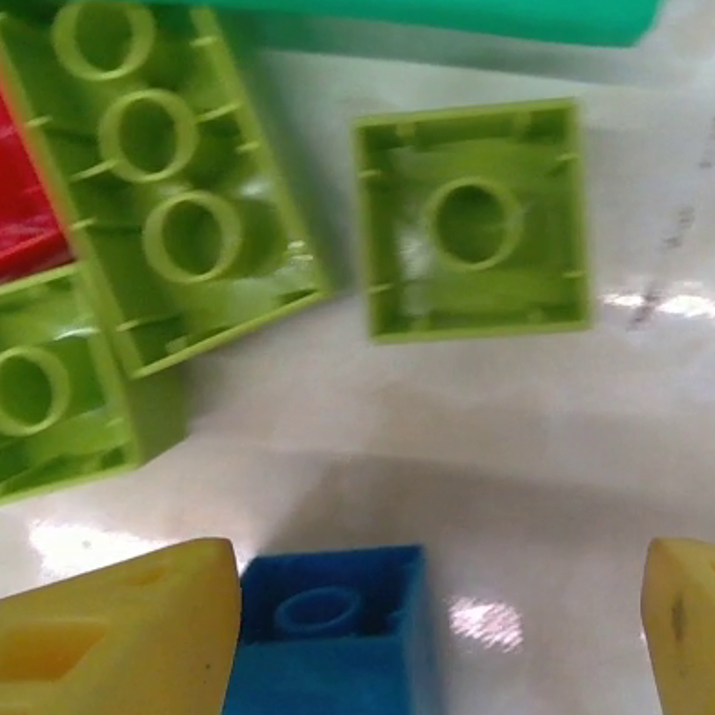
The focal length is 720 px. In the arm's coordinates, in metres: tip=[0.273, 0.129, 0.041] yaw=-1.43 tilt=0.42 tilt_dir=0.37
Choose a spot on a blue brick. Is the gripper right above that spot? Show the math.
Blue brick: pixel (337, 646)
Going straight down, the gripper lands at: (458, 499)
Offset right in the picture ≈ -0.015 m
Offset up in the picture ≈ -0.011 m
Picture right, in the arm's axes = (cos(yaw), sin(yaw)) = (cos(-1.43), sin(-1.43)) = (0.140, -0.990)
Picture up, in the arm's axes = (-sin(yaw), cos(yaw)) = (0.990, 0.140)
Move = offset right × picture right + offset up × picture up = -0.015 × (0.140, -0.990) + (-0.011) × (0.990, 0.140) = (-0.013, 0.013) m
New position = tip + move = (0.273, 0.129) + (-0.013, 0.013) = (0.260, 0.142) m
Length of the move = √((-0.013)² + 0.013²) = 0.018 m
Lined up (within 0.02 m)? 0.018 < 0.02, so yes
